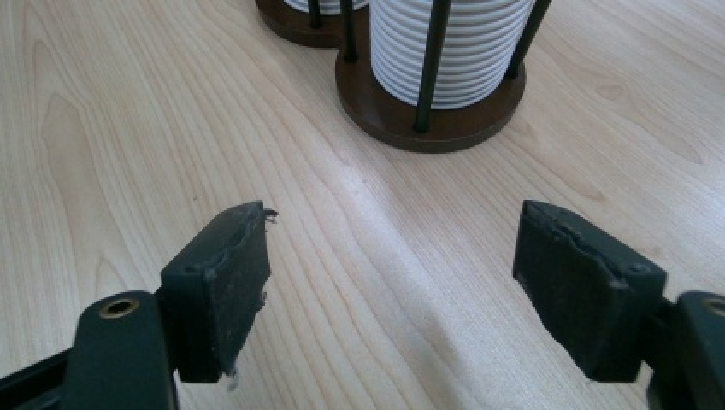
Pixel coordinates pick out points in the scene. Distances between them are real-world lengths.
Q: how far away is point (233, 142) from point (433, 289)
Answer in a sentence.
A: The actual distance between point (433, 289) and point (233, 142) is close to 13.2 centimetres.
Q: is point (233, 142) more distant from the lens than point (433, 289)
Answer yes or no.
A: yes
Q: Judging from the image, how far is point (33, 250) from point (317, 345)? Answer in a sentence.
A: Measured point to point, point (33, 250) and point (317, 345) are 15.0 centimetres apart.
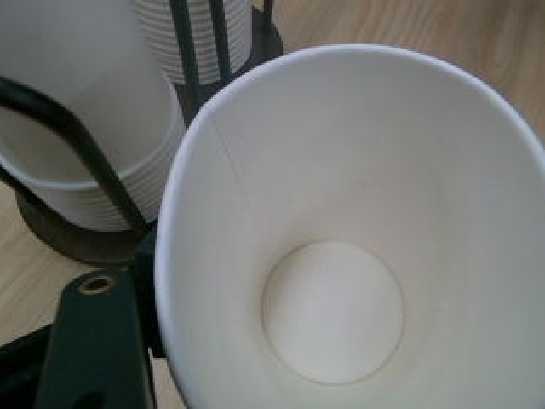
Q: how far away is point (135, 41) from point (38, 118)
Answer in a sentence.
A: The actual distance between point (38, 118) and point (135, 41) is close to 5.3 centimetres.
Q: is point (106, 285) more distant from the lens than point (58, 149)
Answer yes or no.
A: no
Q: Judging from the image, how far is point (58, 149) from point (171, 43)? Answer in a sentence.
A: Measured point to point, point (58, 149) and point (171, 43) are 10.3 centimetres apart.
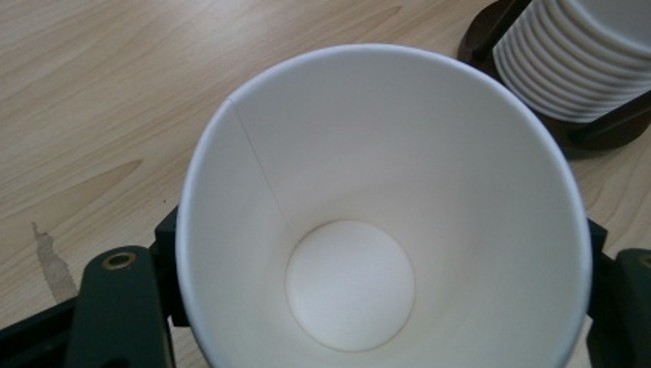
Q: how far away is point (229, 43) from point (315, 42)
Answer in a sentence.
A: The actual distance between point (315, 42) and point (229, 43) is close to 5.0 centimetres.
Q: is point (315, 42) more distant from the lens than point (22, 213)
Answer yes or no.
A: yes
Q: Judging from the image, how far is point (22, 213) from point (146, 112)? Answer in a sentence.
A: Measured point to point, point (22, 213) and point (146, 112) are 7.1 centimetres apart.
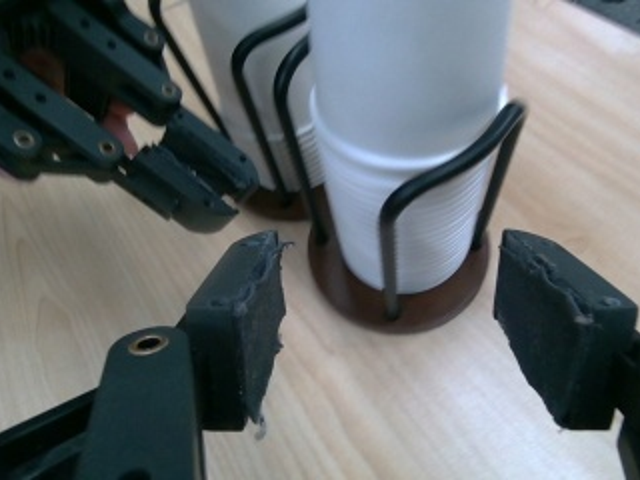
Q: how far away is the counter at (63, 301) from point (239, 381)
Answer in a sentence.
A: The actual distance between point (239, 381) and the counter at (63, 301) is close to 26.3 centimetres.
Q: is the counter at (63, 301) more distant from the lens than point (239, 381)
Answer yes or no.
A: yes
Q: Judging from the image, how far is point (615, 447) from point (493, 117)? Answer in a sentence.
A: Measured point to point, point (615, 447) and point (493, 117) are 16.6 centimetres apart.
